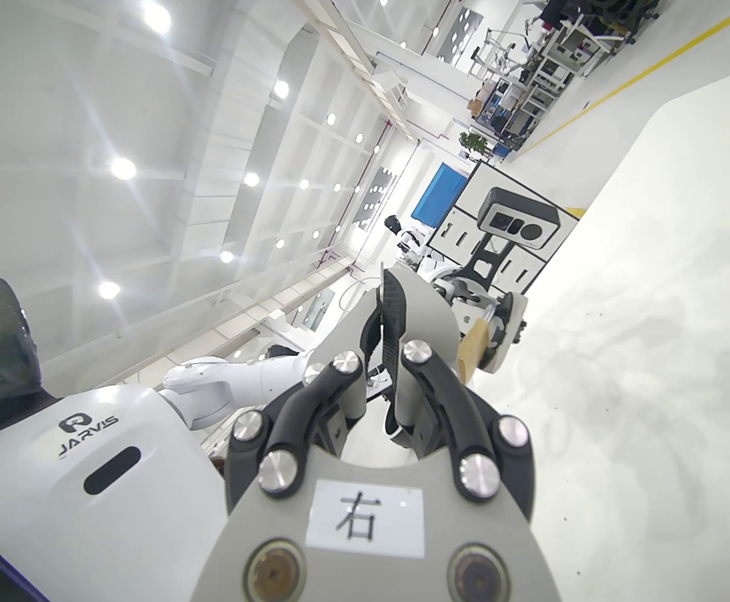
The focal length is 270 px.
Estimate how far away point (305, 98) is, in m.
4.258
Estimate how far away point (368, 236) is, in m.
6.513
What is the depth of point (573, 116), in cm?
373.9
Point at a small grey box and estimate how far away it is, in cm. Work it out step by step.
Location: (523, 220)
Endpoints: (482, 206), (555, 232)
Size in the image = sqrt((555 - 482)**2 + (232 - 206)**2) = 77 px
True size ~ 6.8 cm
Distance from the camera = focal length * true size / size in the image = 270 * 6.8 / 77 = 23.8 cm
